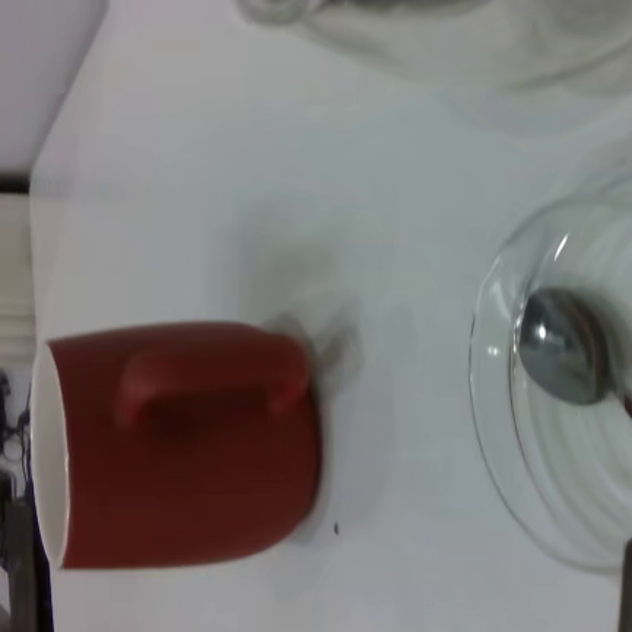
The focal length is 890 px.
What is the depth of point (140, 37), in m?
0.531
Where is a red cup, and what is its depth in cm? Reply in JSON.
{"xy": [177, 431], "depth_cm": 29.6}
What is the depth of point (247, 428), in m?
0.309
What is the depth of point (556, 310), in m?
0.204
